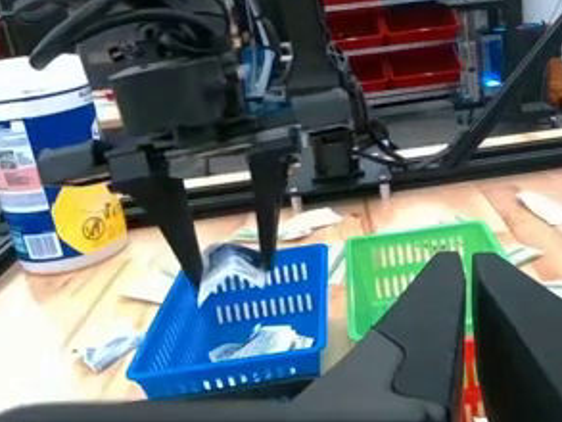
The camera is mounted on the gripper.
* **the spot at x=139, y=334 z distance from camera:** 0.540 m.
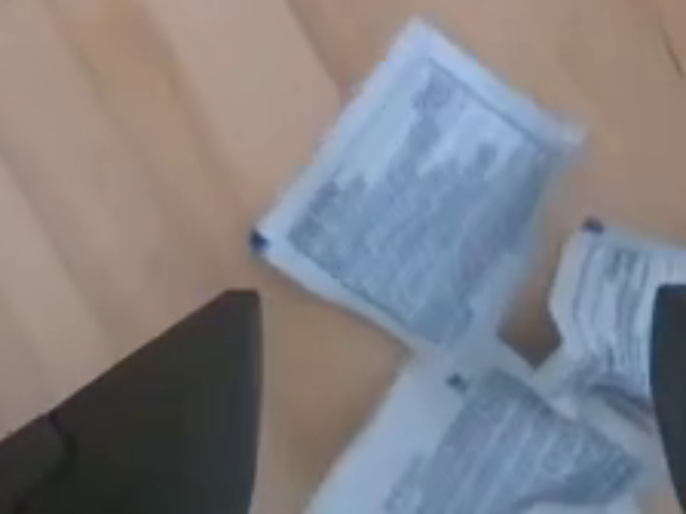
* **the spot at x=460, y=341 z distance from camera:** 0.170 m.
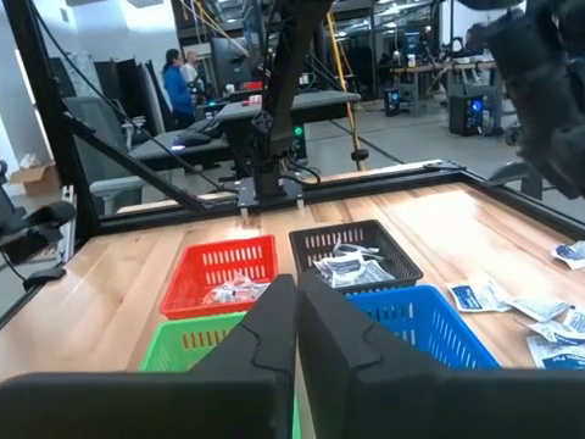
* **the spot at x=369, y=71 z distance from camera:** 4.529 m.
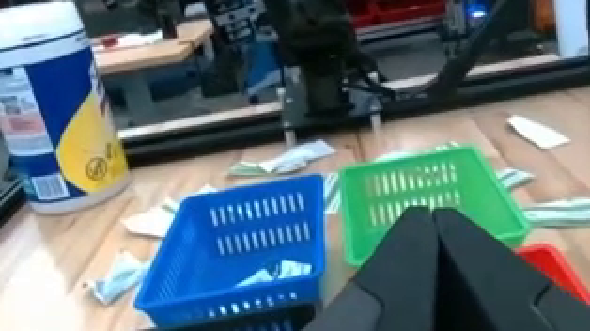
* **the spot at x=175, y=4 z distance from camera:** 2.388 m.
